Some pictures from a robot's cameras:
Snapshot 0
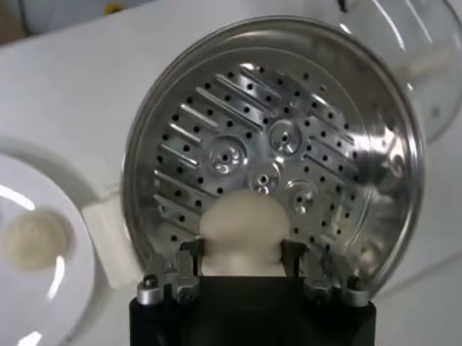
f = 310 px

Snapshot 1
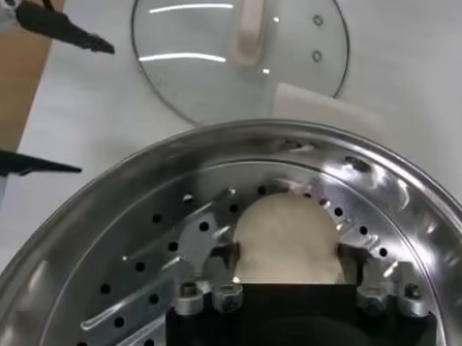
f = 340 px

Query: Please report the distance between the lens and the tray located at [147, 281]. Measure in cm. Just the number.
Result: 24.5
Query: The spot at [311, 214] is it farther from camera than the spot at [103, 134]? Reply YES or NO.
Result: NO
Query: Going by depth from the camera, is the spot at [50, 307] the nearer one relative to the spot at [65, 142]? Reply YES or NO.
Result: YES
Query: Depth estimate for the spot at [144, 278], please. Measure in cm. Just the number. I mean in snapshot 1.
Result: 24.3
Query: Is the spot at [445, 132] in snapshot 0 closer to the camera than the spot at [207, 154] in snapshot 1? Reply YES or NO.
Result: NO
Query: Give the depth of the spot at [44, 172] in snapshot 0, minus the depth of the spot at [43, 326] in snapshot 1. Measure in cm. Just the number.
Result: 22.7
